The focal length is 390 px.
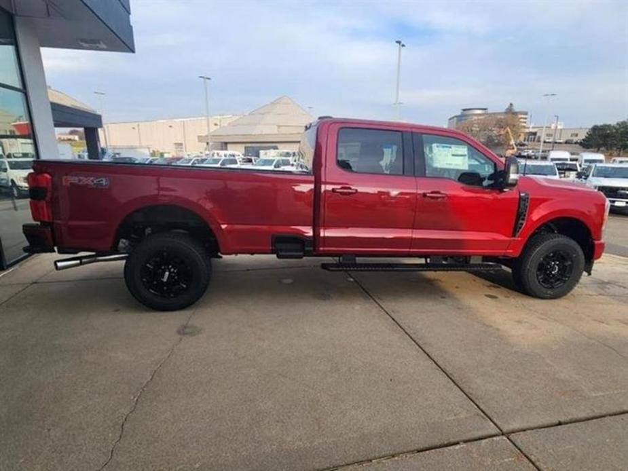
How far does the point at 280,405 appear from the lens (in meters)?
2.70

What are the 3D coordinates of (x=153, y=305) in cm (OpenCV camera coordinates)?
(-170, 74, 411)

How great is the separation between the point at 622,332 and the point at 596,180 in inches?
509

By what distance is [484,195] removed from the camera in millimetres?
4406

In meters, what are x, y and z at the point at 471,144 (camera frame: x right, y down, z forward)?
(1.80, -1.05, 4.44)

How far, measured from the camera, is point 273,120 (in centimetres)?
6053

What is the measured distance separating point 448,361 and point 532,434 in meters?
0.91

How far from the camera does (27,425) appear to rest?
8.02 ft

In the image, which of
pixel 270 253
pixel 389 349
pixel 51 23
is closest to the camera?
pixel 389 349

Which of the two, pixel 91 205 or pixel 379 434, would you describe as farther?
pixel 91 205

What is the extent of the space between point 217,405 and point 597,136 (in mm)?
75030

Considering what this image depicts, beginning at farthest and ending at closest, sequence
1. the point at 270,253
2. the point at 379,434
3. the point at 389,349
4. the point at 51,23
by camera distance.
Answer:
the point at 51,23 → the point at 270,253 → the point at 389,349 → the point at 379,434

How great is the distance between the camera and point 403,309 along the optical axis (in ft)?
14.5

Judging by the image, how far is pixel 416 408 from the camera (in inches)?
106

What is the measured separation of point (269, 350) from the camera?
11.3 feet

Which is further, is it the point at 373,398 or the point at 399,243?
the point at 399,243

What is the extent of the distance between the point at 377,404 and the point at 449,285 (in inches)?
119

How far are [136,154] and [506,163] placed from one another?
49.1m

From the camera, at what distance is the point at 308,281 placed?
5.41 meters

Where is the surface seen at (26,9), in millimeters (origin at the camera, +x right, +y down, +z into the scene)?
(-4703, -3688, 6336)

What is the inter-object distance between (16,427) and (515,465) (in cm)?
302

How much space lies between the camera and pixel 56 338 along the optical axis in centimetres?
359
